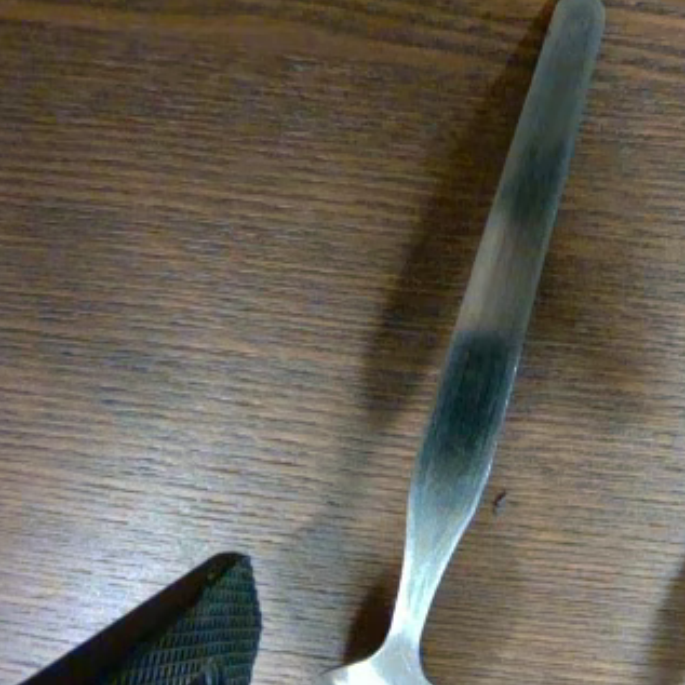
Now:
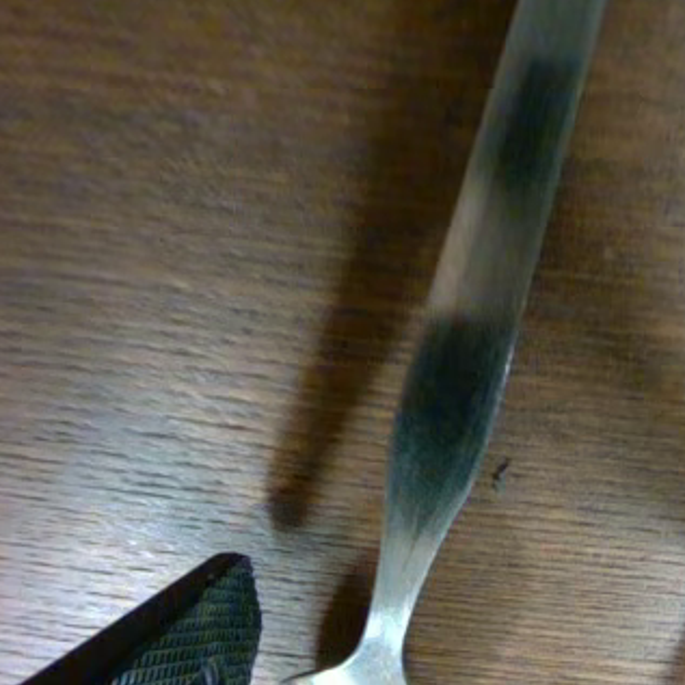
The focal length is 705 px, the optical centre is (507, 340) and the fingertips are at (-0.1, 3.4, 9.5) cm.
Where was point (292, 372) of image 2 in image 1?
[334, 420]
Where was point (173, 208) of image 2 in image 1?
[246, 293]
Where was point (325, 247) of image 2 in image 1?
[362, 323]
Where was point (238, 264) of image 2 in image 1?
[295, 336]
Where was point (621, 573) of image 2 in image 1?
[600, 586]
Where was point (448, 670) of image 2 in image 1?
[455, 671]
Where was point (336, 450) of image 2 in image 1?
[367, 482]
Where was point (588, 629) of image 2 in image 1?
[574, 635]
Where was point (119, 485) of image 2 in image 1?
[190, 511]
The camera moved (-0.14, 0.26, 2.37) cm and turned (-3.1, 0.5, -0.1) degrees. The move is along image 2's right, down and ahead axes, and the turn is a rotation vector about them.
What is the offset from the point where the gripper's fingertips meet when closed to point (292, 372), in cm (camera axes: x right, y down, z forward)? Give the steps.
Same point in image 1: (334, 420)
Lens distortion: small
Corrected for the turn = (334, 420) rotated by (3.1, -0.5, 0.1) degrees = (328, 381)
Disparity in x = 328 − 292 = 36 px
Pixels from centre = 328 − 507 = -179 px
Depth = (focal length × move right − pixels from centre × move ahead) ÷ disparity = (705 × (-0.14) − (-179) × 2.37) ÷ 36 = (-98.7 − (-424.23)) ÷ 36 = 325.53 ÷ 36 = 9.0 cm
Right of the camera = (x − centre x) × depth ÷ focal length = (292 − 507) × 9.0 ÷ 705 = -2.7 cm
Down from the camera = (y − centre y) × depth ÷ focal length = (372 − 340) × 9.0 ÷ 705 = 0.4 cm
Offset = (right, down, depth) − fingertips = (-2.7, 0.4, 9.0) − (-0.1, 3.4, 9.5) = (-2.6, -3.0, -0.5) cm
Between the fingers? no
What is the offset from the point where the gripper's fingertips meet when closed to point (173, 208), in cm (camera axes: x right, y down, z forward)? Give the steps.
Same point in image 1: (246, 293)
Lens distortion: small
Corrected for the turn = (246, 293) rotated by (3.1, -0.5, 0.1) degrees = (238, 254)
Disparity in x = 238 − 173 = 65 px
Pixels from centre = 238 − 507 = -269 px
Depth = (focal length × move right − pixels from centre × move ahead) ÷ disparity = (705 × (-0.14) − (-269) × 2.37) ÷ 65 = (-98.7 − (-637.53)) ÷ 65 = 538.83 ÷ 65 = 8.3 cm
Right of the camera = (x − centre x) × depth ÷ focal length = (173 − 507) × 8.3 ÷ 705 = -3.9 cm
Down from the camera = (y − centre y) × depth ÷ focal length = (208 − 340) × 8.3 ÷ 705 = -1.6 cm
Offset = (right, down, depth) − fingertips = (-3.9, -1.6, 8.3) − (-0.1, 3.4, 9.5) = (-3.8, -5.0, -1.2) cm
Between the fingers? no
